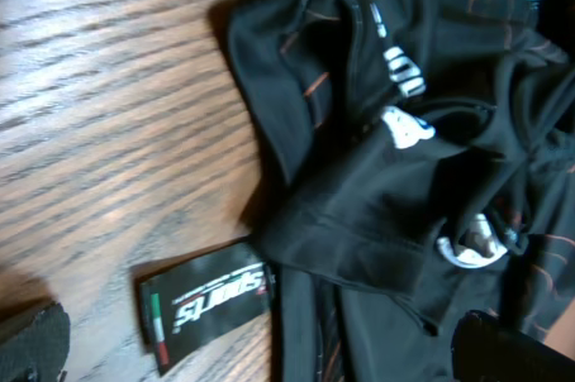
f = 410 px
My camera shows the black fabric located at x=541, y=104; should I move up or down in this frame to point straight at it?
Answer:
up
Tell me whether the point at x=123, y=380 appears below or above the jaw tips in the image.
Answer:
below
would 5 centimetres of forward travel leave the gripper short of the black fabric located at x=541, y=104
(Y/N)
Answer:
Y
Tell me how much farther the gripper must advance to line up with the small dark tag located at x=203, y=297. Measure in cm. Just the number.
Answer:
2
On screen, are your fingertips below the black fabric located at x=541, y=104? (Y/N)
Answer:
Y
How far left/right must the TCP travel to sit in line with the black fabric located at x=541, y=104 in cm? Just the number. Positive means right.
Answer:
10
